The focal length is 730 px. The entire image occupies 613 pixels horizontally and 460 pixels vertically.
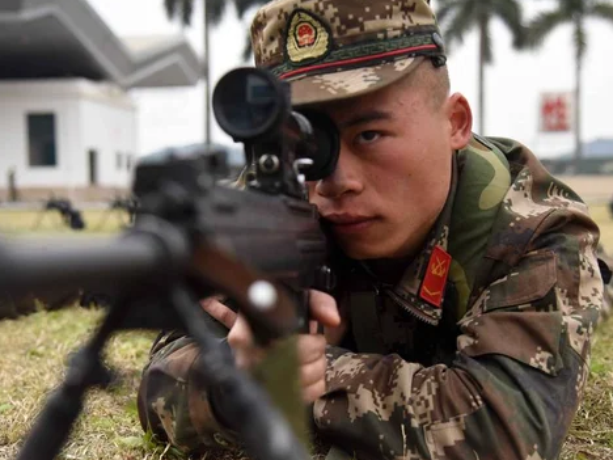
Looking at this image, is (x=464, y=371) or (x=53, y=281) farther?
(x=464, y=371)

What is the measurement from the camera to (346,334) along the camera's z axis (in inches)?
97.5

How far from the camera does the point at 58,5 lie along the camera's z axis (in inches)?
1117

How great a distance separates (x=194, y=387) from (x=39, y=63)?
3627 cm

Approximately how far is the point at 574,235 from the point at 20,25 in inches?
1195

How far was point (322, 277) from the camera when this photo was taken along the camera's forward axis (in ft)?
5.57

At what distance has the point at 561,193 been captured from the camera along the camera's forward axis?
2.43 m

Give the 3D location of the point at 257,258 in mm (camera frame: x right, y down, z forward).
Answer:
(-81, 47, 1195)

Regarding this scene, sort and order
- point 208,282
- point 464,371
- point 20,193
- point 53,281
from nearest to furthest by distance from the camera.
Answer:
point 53,281, point 208,282, point 464,371, point 20,193

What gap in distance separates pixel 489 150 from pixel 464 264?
547 millimetres

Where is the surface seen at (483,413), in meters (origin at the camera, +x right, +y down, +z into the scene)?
(0.42, 0.44, 1.73)

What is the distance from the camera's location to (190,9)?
3343 centimetres

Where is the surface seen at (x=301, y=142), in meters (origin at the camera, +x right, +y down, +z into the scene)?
(-0.01, -0.20, 1.65)

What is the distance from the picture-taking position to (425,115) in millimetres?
2077

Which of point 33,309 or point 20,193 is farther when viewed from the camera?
point 20,193

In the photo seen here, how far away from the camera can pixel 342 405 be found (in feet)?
6.15

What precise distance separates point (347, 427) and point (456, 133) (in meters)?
1.00

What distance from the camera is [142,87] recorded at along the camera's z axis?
4044 cm

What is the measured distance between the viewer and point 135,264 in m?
0.89

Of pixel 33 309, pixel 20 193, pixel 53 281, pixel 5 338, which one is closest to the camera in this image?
pixel 53 281

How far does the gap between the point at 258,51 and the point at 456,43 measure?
30.5m

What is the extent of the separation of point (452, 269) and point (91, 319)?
9.57 feet
